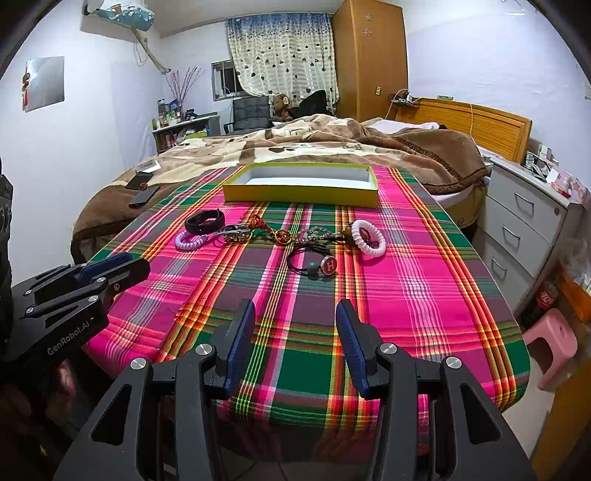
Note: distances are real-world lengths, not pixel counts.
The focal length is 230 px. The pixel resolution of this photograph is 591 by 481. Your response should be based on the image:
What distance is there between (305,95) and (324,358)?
2.99 m

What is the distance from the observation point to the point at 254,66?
82.39 inches

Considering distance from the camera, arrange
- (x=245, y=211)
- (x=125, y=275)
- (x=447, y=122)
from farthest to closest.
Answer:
(x=447, y=122) > (x=245, y=211) > (x=125, y=275)

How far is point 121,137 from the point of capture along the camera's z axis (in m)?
1.49

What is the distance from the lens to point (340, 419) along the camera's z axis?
11.7cm

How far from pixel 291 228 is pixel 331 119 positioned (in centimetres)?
148.0

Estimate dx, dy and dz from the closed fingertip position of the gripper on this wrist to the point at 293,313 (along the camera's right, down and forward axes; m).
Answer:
(-0.002, 0.022, 0.070)

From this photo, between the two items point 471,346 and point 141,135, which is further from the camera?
point 141,135

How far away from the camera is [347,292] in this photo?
216 millimetres

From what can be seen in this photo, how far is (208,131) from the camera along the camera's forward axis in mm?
2209

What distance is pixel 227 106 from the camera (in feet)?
7.81

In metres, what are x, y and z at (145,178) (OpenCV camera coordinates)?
(-0.642, -0.302, 0.798)

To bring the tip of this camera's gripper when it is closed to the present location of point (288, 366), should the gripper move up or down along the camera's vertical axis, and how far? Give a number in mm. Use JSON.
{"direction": "down", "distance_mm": 53}

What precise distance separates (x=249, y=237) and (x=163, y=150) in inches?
105.54

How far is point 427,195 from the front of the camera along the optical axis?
415mm

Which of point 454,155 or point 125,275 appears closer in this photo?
point 125,275

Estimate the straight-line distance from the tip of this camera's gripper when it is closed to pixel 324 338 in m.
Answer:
0.06

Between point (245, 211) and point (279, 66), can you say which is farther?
point (279, 66)

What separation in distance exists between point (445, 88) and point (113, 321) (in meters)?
2.13

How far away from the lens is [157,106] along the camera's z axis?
2004 mm

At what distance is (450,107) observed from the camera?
3.624ft

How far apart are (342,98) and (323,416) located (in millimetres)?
2757

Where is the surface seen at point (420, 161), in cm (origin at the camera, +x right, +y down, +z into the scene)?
(53.8, -36.8, 80.9)

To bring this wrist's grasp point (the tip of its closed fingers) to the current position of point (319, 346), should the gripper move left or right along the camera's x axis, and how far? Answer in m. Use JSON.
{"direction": "right", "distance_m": 0.019}

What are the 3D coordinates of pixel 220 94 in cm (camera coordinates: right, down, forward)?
(-94.1, -197.0, 231.7)

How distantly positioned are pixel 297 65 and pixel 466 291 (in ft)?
9.85

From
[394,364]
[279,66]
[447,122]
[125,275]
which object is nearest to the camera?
[394,364]
